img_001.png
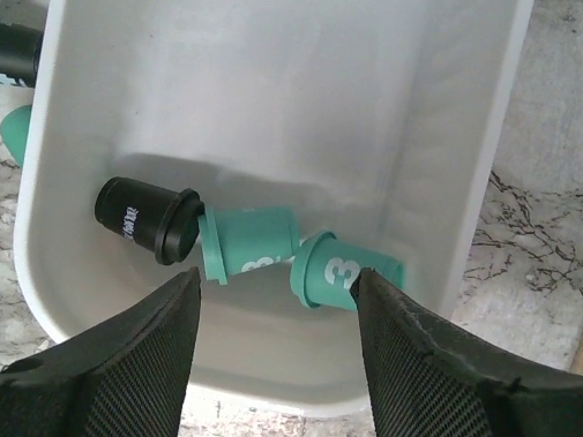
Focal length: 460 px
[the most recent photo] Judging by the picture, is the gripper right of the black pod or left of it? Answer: Right
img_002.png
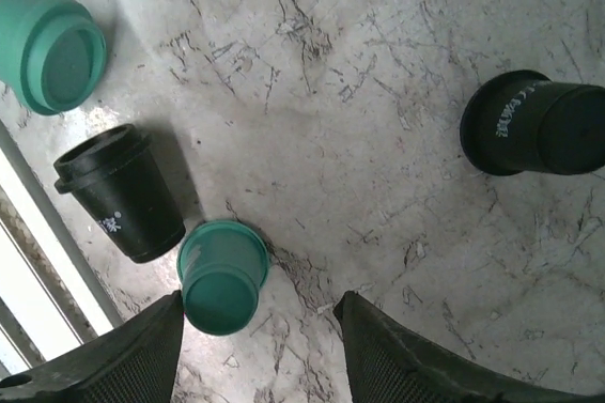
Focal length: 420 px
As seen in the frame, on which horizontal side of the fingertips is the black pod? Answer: Right
